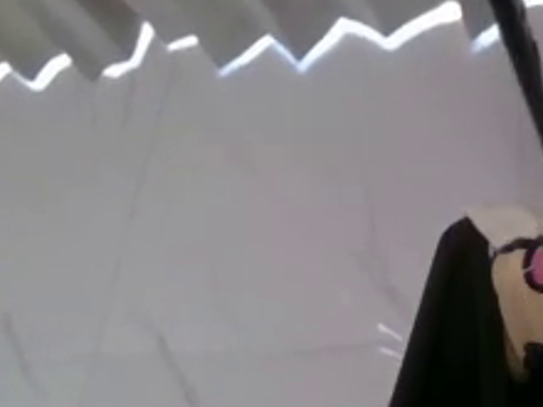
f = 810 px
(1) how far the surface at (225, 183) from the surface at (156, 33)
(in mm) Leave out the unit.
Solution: 393
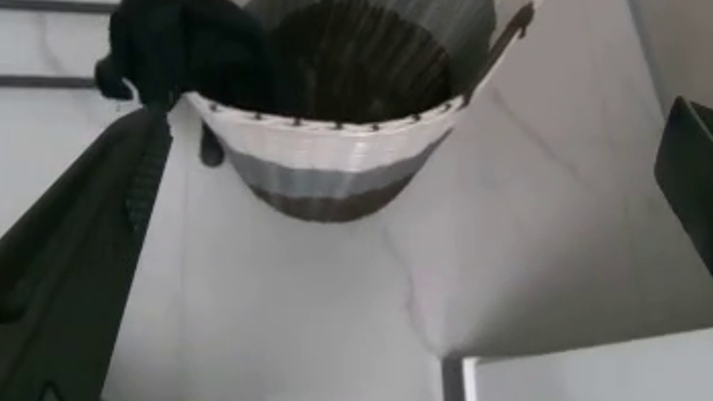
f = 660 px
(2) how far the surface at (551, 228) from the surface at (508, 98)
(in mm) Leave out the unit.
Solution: 264
